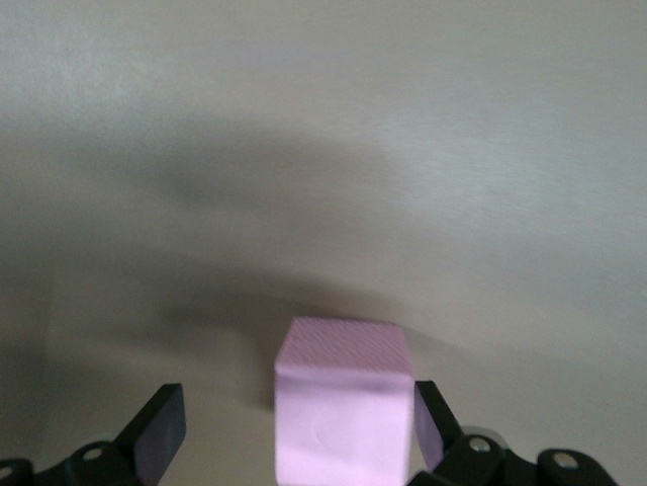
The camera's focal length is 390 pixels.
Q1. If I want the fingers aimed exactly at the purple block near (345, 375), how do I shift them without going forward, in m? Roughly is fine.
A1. right 0.02; up 0.00

